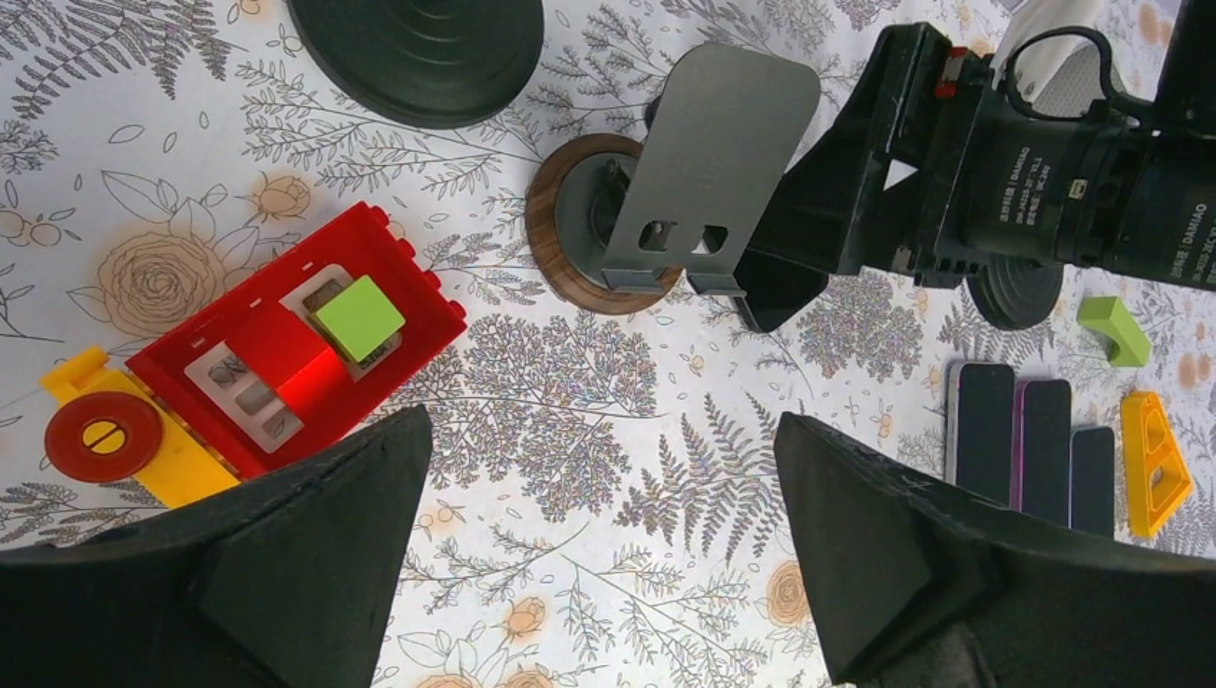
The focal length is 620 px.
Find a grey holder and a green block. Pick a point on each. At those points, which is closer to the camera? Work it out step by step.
Grey holder: at (690, 194), depth ~ 24.8 cm
Green block: at (1103, 316), depth ~ 52.5 cm
Compare the depths: 24.8 < 52.5
Closer: grey holder
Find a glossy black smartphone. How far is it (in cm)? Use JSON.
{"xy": [981, 380], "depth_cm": 45.7}
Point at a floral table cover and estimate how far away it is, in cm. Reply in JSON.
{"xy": [601, 566], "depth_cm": 32.0}
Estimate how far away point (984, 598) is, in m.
0.07
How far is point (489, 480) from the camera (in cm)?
29.3
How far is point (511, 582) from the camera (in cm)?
29.8
